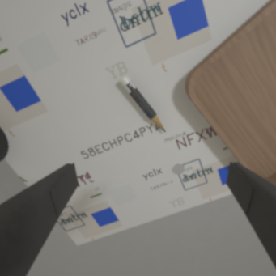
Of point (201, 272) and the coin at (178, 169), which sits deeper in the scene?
point (201, 272)
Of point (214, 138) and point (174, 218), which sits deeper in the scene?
point (174, 218)
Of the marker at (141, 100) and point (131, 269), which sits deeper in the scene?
point (131, 269)
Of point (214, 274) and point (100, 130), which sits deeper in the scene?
point (214, 274)
